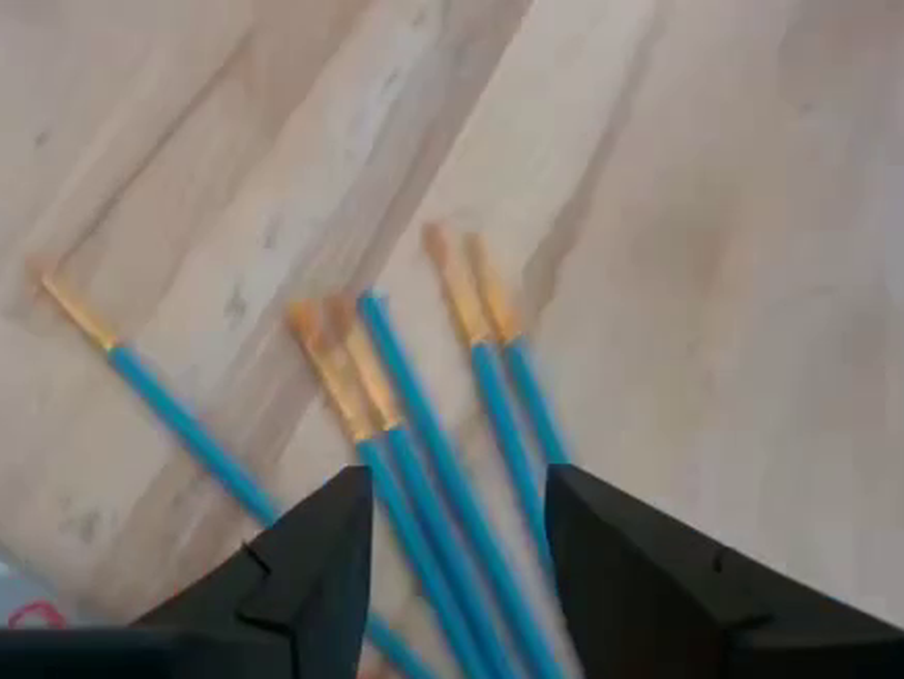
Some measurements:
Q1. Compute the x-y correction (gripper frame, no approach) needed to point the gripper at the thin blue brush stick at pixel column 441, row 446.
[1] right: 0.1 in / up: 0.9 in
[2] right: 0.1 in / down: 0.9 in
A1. 2

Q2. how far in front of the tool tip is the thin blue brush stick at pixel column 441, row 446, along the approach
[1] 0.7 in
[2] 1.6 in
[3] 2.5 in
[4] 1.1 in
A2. 3

